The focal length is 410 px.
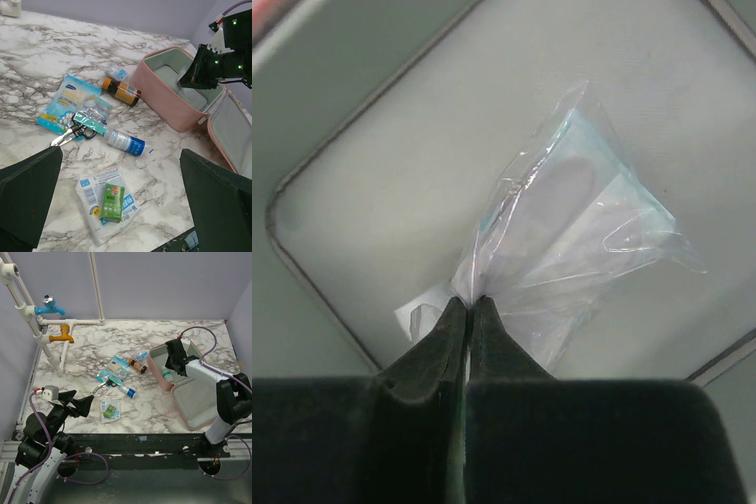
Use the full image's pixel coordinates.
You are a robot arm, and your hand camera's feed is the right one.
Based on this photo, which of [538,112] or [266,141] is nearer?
[266,141]

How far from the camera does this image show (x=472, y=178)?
20.7 cm

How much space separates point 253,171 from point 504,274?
124 mm

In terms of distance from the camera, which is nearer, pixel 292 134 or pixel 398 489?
pixel 398 489

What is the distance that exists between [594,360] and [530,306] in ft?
0.237

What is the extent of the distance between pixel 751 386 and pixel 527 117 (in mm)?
154

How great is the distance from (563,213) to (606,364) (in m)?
0.095

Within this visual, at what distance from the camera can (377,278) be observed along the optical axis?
0.217m

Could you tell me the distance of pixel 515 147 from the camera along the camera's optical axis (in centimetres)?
20.2

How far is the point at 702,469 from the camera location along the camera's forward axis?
3.0 cm

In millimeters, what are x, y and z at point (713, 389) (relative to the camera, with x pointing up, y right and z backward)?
(-63, 96, -190)

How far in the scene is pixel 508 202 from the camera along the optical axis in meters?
0.148

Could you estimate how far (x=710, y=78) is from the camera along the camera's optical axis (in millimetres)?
190

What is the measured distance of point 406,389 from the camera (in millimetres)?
71

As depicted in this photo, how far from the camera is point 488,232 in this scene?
14.9 cm

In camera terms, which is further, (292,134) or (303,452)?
(292,134)

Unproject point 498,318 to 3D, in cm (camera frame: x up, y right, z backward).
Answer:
(-1.9, -0.2, -12.0)
